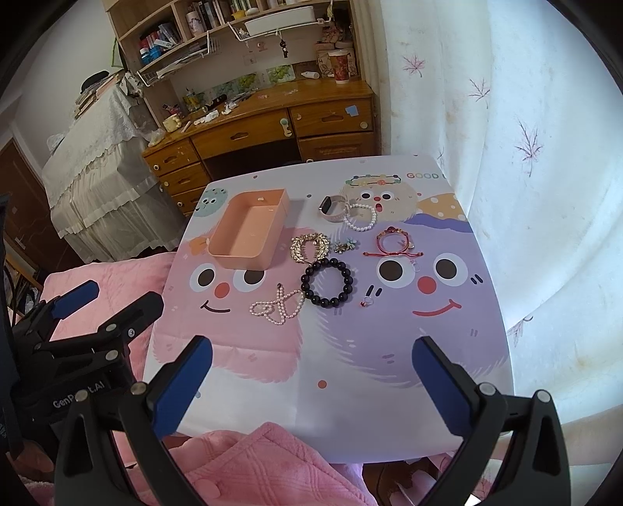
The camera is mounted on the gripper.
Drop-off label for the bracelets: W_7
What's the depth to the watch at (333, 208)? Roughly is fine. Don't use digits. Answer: forty-nine centimetres
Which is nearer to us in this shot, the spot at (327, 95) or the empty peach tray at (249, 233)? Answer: the empty peach tray at (249, 233)
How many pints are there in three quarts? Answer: There are six pints in three quarts.
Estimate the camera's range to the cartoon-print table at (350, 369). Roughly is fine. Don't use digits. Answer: thirty-one centimetres
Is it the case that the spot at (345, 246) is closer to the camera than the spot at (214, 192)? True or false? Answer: true
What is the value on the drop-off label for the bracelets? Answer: W_7
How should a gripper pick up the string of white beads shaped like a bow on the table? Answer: Gently, without pulling the string
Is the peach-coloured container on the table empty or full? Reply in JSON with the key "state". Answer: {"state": "empty"}
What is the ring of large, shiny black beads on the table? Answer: It is a black beaded bracelet.
